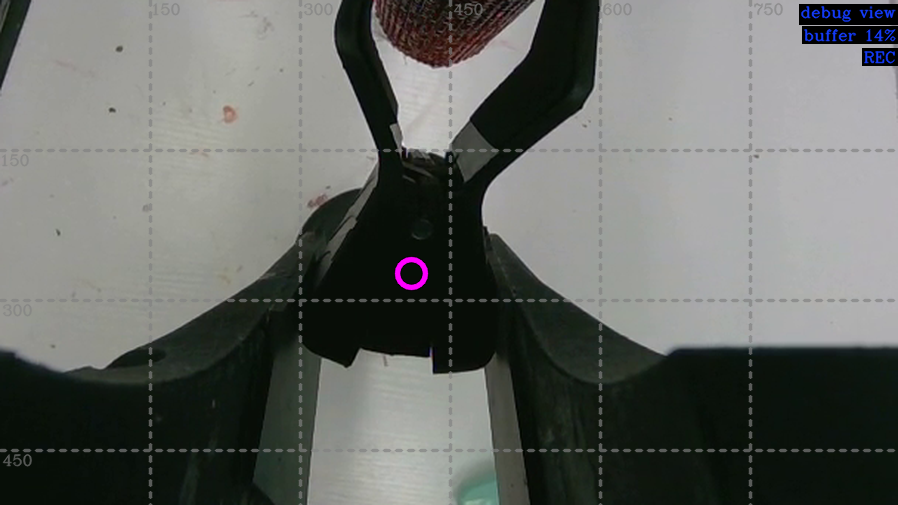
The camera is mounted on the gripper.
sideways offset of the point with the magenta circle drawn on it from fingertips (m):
right by 0.002
